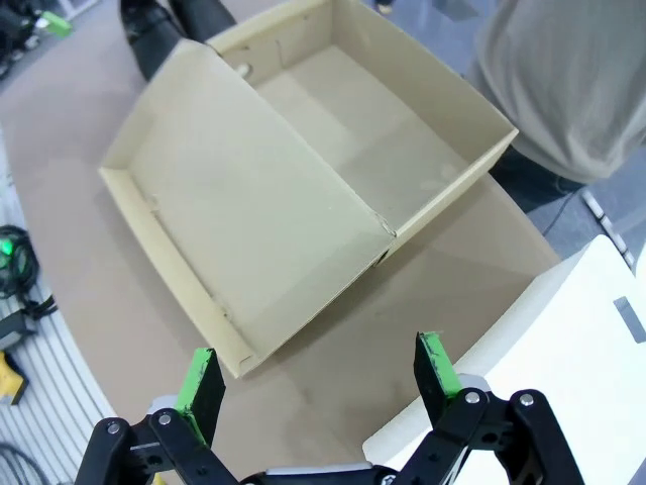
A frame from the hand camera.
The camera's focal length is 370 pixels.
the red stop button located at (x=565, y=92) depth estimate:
No red stop button in this image.
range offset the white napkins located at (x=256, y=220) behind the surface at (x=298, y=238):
No white napkins in view.
pixel of the box:
(x=348, y=152)
